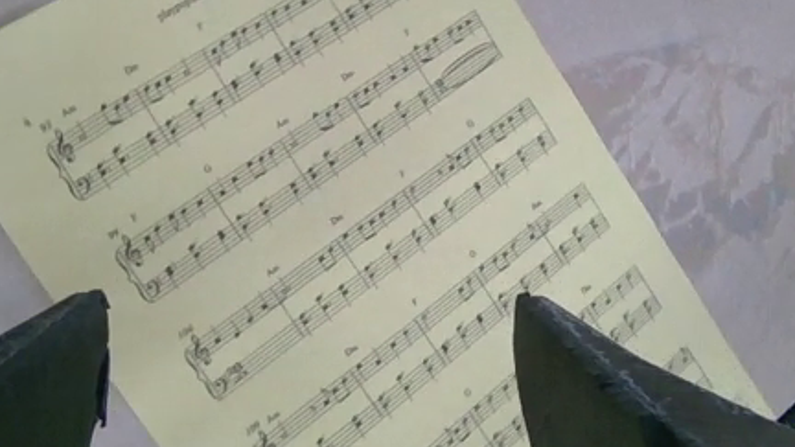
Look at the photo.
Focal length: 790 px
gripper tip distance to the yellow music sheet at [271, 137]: 14.8cm.
